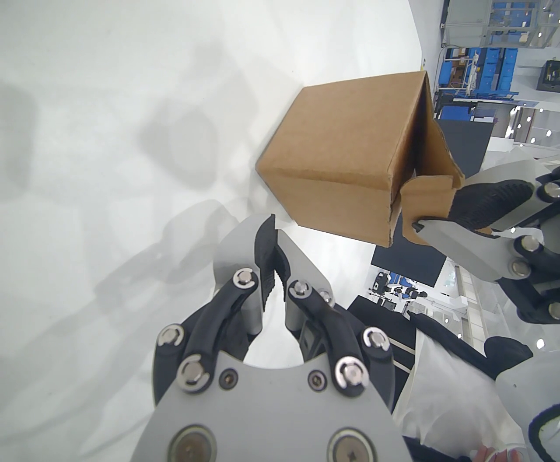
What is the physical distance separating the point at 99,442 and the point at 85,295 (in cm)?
9.4

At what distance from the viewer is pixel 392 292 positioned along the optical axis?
21.059ft

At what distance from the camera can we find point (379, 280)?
633.6 centimetres

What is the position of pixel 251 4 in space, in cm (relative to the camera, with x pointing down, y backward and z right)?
(-12.5, -10.6, -1.2)

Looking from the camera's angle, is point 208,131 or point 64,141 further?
point 208,131

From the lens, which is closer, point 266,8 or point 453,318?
point 266,8

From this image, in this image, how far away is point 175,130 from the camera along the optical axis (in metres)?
0.10

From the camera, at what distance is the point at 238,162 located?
131 mm

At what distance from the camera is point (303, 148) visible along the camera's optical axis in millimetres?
125

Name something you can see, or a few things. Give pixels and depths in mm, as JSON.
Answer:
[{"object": "carton", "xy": [350, 162], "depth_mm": 106}]

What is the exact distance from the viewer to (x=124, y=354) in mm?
104

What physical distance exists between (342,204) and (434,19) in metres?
5.70

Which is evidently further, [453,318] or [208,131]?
[453,318]

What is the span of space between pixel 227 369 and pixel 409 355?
2.520 feet

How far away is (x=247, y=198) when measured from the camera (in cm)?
14.5

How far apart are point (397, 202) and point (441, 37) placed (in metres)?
6.68

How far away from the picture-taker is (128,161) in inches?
3.33

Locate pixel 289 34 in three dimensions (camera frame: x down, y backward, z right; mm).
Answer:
(-133, -133, 11)
